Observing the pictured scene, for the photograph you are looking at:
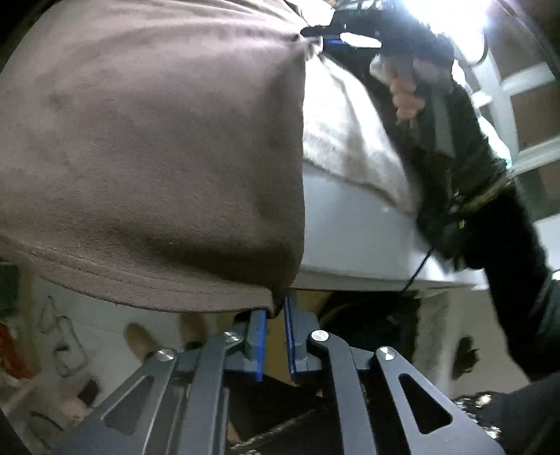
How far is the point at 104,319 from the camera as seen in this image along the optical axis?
0.639 metres

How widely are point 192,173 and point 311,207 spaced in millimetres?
86

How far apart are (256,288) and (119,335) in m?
0.946

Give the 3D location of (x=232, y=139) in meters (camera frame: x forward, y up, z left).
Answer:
(0.108, 0.054, 0.026)

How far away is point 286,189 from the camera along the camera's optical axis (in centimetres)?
12.0

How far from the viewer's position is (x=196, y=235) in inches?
3.45

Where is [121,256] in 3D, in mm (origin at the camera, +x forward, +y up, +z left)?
(73, -8, 66)

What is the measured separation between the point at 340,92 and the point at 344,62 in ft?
0.274

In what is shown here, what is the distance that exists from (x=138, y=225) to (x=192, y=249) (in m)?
0.026

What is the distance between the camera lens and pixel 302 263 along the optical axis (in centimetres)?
13.8

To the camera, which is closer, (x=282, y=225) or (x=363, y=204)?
(x=282, y=225)

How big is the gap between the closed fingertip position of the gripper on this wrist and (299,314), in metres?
0.035

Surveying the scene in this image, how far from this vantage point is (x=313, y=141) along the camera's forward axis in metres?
0.162

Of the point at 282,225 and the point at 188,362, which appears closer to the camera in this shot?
the point at 188,362

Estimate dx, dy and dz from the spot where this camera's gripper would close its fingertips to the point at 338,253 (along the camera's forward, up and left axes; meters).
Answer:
(0.023, 0.023, -0.044)

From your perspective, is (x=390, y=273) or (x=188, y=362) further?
(x=390, y=273)

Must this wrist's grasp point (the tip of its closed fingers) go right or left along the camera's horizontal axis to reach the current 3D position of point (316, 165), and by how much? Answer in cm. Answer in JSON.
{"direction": "right", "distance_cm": 2.9}

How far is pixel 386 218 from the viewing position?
0.191 metres

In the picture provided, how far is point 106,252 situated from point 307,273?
4.66 inches

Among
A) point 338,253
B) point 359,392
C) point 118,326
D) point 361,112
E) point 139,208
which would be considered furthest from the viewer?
point 118,326

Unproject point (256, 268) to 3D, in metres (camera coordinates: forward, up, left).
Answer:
(0.107, -0.016, 0.011)

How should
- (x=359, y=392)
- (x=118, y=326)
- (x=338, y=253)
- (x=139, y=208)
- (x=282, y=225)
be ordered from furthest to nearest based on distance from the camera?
(x=118, y=326) → (x=338, y=253) → (x=282, y=225) → (x=139, y=208) → (x=359, y=392)

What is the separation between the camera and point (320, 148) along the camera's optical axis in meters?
0.163

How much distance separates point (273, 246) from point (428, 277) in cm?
21.8

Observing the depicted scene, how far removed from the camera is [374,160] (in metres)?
0.196

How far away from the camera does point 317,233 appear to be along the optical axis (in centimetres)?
14.7

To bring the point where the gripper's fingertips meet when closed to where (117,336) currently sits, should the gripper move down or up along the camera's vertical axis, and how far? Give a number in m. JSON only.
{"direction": "down", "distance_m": 0.389}
